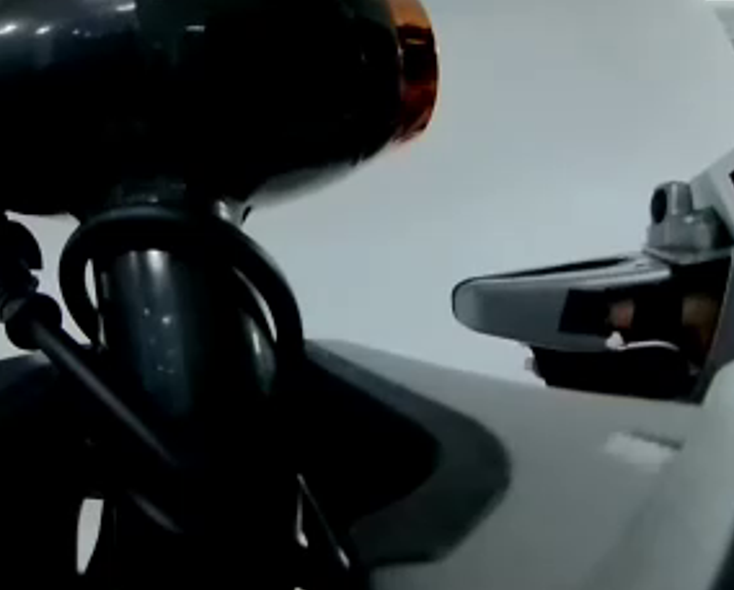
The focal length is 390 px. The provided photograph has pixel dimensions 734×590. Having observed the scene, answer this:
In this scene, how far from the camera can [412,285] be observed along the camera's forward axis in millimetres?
935

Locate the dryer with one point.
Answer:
(127,68)

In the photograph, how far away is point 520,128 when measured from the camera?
975mm

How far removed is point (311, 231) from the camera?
894 mm

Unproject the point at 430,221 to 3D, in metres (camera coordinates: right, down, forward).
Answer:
(0.149, -0.163, 0.939)

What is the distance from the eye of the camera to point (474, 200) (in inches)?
37.62

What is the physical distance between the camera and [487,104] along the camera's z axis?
3.148 feet

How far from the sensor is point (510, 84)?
97.1 cm

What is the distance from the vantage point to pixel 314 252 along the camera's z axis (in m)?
0.90

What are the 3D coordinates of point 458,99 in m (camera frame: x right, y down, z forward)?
(0.258, -0.464, 0.947)

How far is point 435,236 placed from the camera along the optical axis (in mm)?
941
